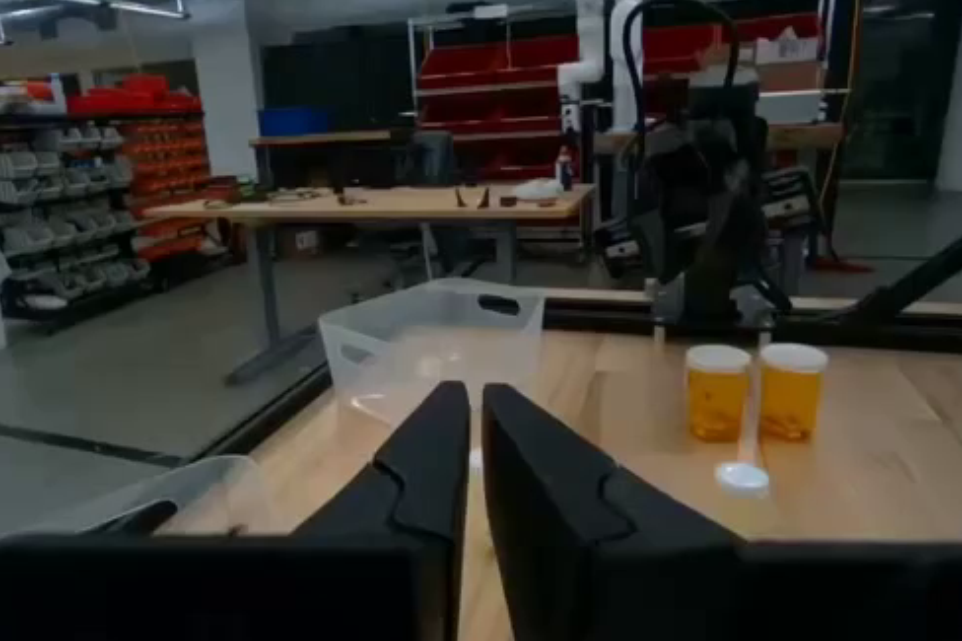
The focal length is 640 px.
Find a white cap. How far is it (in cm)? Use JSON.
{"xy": [744, 480], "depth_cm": 44.8}
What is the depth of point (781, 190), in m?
0.515
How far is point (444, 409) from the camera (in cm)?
9.5
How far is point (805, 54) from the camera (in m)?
2.575
